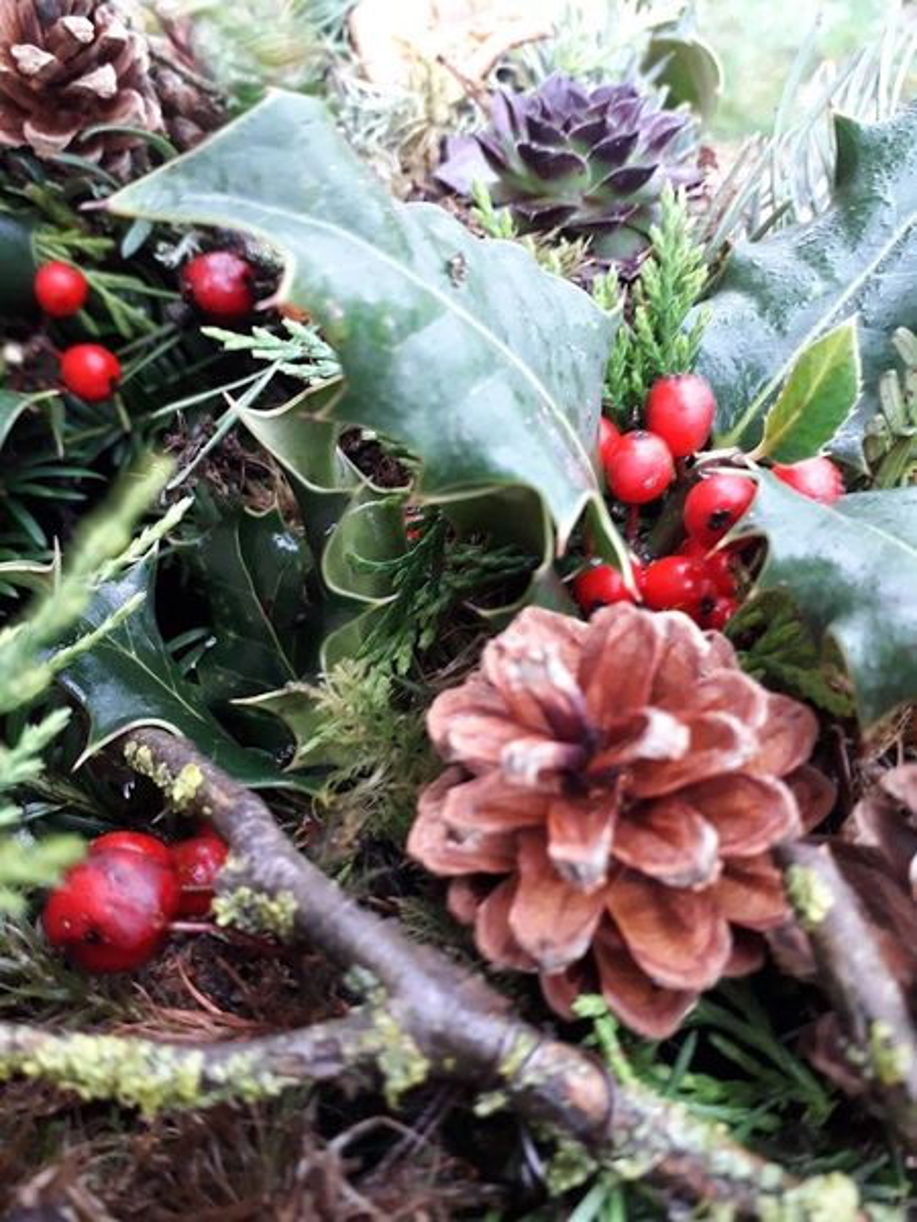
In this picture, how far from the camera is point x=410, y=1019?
Close to 22.1 cm.

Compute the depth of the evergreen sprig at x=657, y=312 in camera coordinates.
Roughly 27.4 cm from the viewpoint.

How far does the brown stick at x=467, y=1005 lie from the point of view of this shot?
It's 22.3 cm away.

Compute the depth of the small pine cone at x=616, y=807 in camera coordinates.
22.5 cm.

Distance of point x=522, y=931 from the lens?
Looks like 22.1 cm.

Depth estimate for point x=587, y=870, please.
The depth is 21.6 cm.

